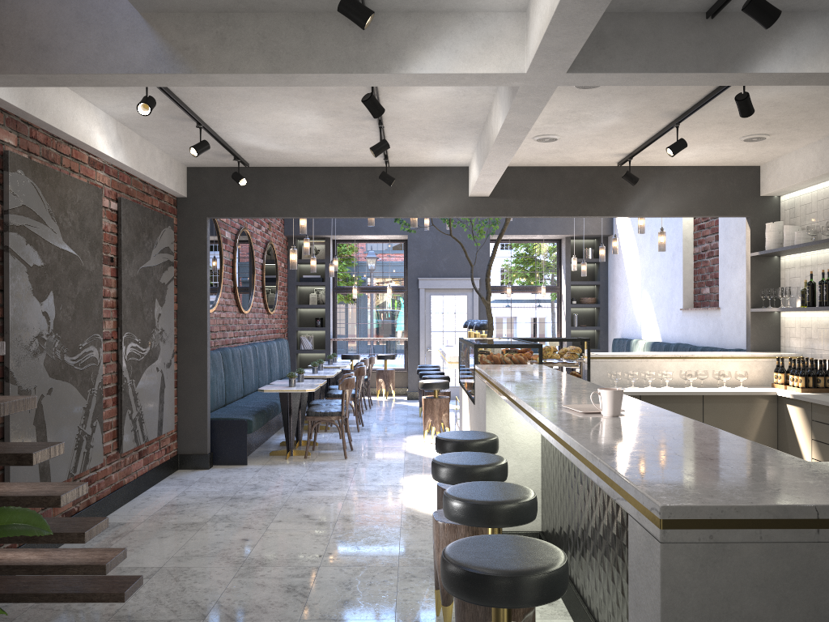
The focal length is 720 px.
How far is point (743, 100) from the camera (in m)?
4.314
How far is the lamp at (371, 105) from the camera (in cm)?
435.3
